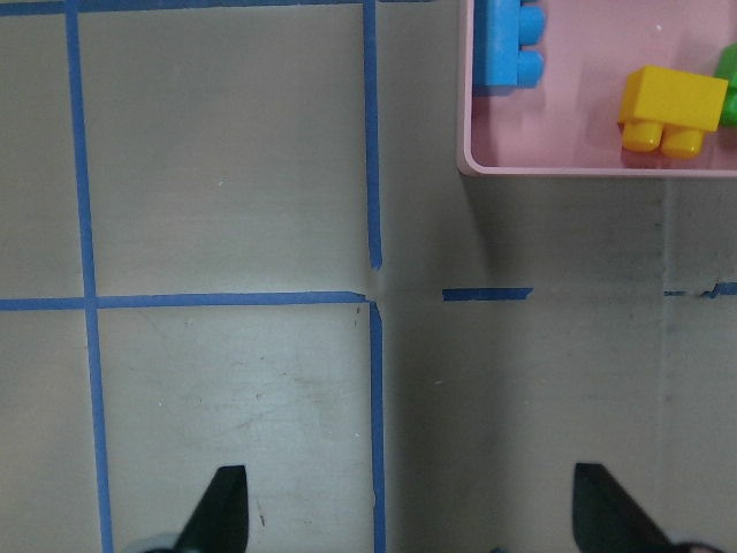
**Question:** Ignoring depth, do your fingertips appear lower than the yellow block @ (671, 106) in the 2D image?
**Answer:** Yes.

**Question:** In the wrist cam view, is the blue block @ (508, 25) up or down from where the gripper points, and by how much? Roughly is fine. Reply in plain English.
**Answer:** I'd say 22 centimetres up.

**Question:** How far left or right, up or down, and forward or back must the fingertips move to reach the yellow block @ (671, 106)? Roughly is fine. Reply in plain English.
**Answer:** The fingertips need to go 21 centimetres right, 16 centimetres up and 26 centimetres forward.

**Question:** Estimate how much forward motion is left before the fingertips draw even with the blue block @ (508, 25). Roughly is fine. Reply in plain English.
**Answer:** Approximately 26 centimetres.

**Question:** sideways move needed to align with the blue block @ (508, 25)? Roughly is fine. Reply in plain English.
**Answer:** 9 centimetres right, roughly.

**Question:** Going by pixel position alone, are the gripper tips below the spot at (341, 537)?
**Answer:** No.

